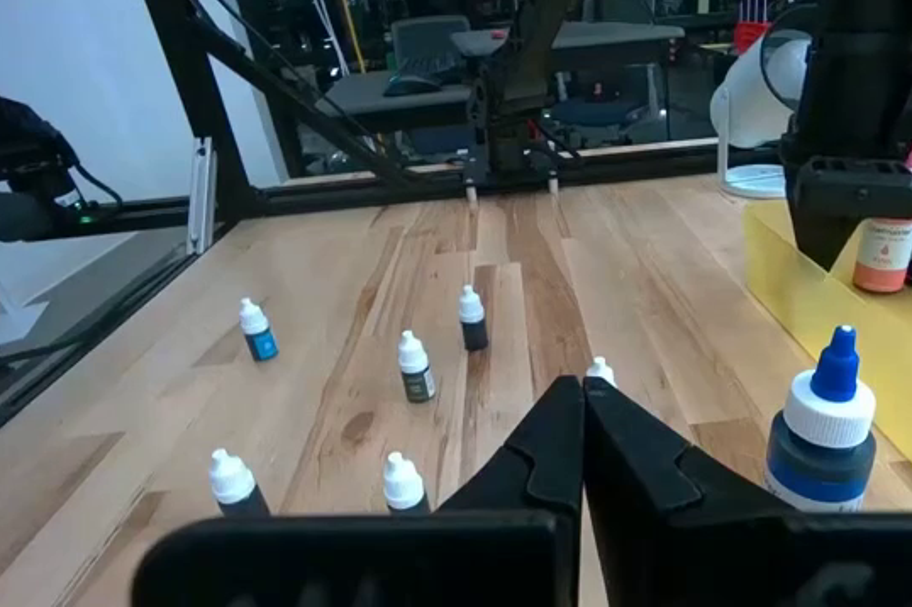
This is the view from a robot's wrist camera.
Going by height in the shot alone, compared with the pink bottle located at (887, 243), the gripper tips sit lower.
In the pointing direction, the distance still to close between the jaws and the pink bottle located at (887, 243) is 29 cm.
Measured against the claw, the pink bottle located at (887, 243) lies right.
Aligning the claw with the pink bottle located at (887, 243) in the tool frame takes 25 cm to the right and 4 cm down.
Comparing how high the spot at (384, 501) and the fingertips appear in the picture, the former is lower.
